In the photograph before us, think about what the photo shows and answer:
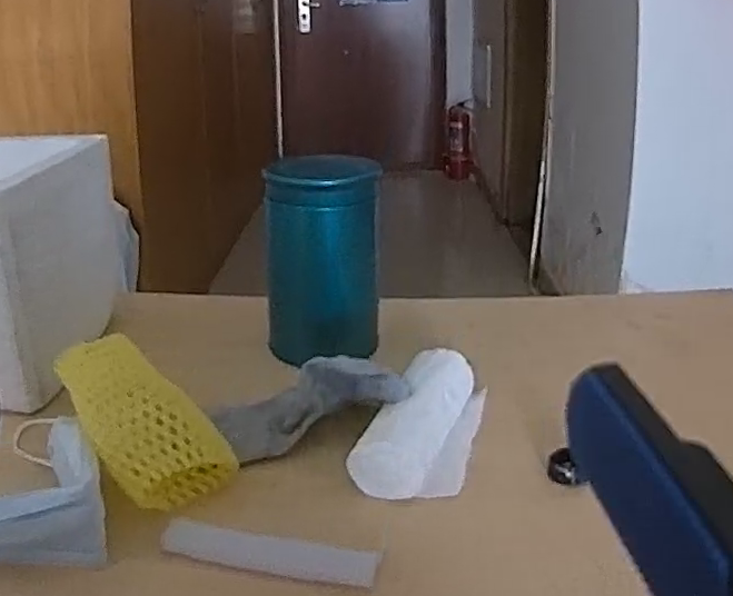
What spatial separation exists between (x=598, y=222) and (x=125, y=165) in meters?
1.310

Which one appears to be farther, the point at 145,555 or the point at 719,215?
the point at 719,215

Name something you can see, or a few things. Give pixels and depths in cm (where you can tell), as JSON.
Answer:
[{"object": "blue face mask", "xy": [42, 510], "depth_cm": 28.5}, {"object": "small black ring", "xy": [562, 466]}, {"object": "teal canister", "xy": [323, 260], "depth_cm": 47.6}, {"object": "white foam strip", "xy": [270, 552], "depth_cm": 32.0}, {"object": "white cloth roll", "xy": [415, 421], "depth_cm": 38.3}, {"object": "grey sock", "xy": [309, 399], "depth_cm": 40.9}]

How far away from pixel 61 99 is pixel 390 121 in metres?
2.702

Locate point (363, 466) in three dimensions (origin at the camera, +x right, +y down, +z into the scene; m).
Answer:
(0.000, 0.092, 0.366)

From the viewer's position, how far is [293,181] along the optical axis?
45.7cm

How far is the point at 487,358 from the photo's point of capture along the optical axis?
0.520m

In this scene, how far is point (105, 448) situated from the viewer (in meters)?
0.330

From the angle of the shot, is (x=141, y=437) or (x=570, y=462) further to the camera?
(x=570, y=462)

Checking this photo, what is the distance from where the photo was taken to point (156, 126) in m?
1.813

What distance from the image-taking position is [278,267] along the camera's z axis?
0.490 metres

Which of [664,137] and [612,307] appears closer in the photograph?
[612,307]

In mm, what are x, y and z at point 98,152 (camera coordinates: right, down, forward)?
(-209, -110, 494)

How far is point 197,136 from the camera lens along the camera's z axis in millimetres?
2237

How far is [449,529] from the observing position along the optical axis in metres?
0.347

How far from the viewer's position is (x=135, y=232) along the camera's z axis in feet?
5.649

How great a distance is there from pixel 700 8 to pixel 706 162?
0.385 metres

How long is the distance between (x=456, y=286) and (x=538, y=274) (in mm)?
318
